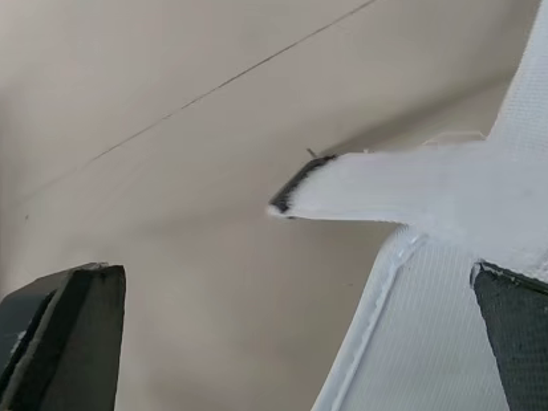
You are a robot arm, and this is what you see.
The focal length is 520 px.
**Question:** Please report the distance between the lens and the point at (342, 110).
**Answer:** 16.9 cm

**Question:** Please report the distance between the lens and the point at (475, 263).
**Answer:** 9.2 cm

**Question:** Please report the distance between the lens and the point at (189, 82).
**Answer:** 22.0 cm

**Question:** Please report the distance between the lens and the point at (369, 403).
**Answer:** 10.8 cm

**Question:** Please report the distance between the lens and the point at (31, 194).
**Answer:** 31.0 cm

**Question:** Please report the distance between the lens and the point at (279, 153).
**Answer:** 18.6 cm

